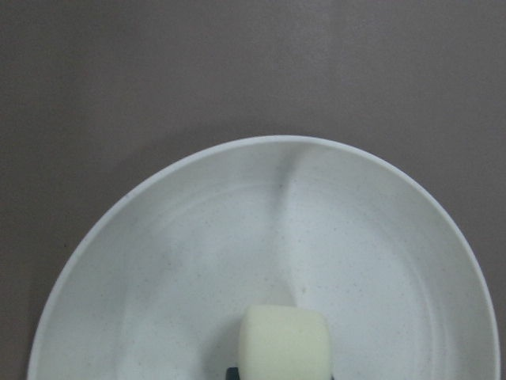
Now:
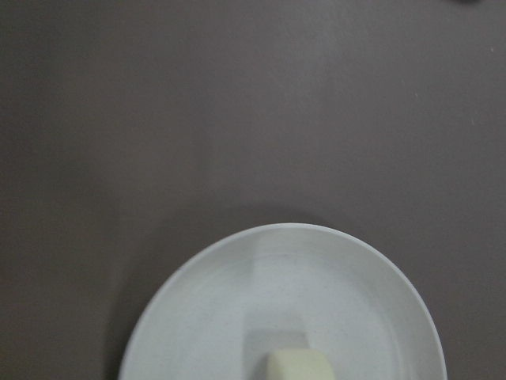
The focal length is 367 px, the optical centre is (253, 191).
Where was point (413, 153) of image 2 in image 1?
[457, 76]
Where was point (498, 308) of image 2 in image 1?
out of view
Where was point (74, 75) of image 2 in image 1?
out of view
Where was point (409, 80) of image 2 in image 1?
out of view
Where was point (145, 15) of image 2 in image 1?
out of view
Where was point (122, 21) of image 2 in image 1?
out of view
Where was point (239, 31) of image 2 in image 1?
out of view
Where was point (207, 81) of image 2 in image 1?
out of view
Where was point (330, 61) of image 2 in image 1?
out of view
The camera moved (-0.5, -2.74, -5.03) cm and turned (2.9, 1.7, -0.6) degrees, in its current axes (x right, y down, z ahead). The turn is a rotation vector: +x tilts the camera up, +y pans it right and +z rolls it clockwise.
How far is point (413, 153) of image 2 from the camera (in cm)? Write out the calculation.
Match in image 1: (457, 76)
Lens distortion: small
With the camera's turn undone = (457, 76) rotated by (-2.9, -1.7, 0.6) degrees = (441, 100)
Shift in y = 100 - 153 = -53 px
Pixels from centre = 100 - 191 = -91 px
Depth = (focal length * move down - pixels from centre * move ahead) / shift = (367 * (-2.74) - (-91) * (-5.03)) / (-53) = (-1005.58 - 457.73) / (-53) = -1463.31 / (-53) = 27.6 cm
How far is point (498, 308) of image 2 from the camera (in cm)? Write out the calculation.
Match in image 1: out of view, so can't triangulate
Depth by eye ~ 27.0 cm
